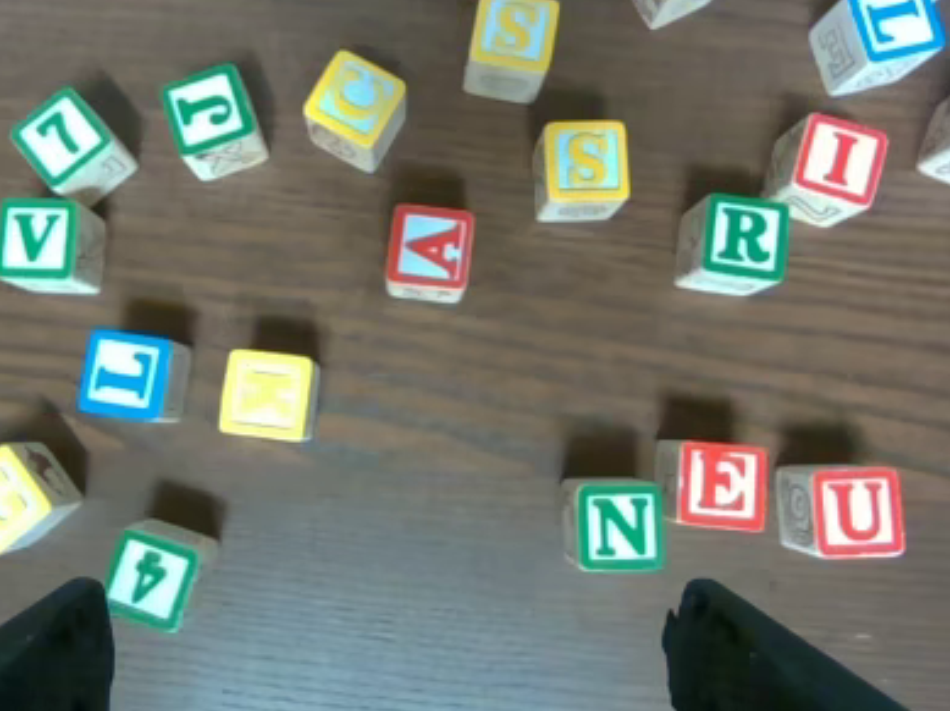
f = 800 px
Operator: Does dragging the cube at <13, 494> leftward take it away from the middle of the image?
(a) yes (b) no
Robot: (a) yes
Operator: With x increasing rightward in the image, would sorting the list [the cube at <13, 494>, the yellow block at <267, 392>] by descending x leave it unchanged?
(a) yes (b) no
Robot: (b) no
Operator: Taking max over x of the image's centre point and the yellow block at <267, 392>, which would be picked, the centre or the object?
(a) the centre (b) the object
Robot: (a) the centre
